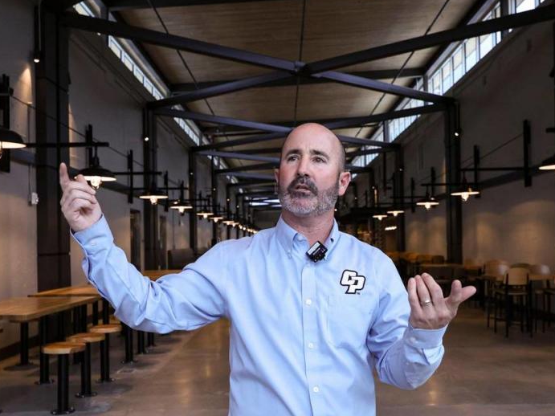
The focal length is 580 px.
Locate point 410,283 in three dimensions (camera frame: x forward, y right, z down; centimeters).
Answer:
(116, 27, 15)

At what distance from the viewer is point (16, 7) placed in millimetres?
8312

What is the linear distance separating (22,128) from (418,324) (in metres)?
8.22

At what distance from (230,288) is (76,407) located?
4.56 metres

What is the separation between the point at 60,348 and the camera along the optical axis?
5.20 meters

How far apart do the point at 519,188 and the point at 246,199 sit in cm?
3740

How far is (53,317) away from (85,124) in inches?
158

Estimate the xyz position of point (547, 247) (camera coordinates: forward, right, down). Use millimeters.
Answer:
(10322, 4930, 726)

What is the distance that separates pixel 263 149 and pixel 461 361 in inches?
812

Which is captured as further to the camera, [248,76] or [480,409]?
[248,76]

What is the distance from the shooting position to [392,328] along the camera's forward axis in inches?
54.8

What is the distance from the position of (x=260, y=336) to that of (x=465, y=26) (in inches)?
404

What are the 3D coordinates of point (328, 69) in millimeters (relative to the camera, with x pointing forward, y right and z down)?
(12022, 1057, -2884)

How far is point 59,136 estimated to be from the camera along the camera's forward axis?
9.08 metres

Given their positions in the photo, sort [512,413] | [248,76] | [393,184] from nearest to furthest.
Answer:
[512,413] < [248,76] < [393,184]

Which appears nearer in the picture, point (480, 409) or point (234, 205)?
point (480, 409)

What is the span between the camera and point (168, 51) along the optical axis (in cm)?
1482

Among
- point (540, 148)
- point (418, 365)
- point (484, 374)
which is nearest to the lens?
point (418, 365)

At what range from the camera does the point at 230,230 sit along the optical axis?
41.7 meters

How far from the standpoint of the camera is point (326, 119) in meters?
22.0

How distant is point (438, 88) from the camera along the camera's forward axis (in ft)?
56.6

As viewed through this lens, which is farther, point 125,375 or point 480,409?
point 125,375

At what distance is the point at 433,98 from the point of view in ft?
50.5
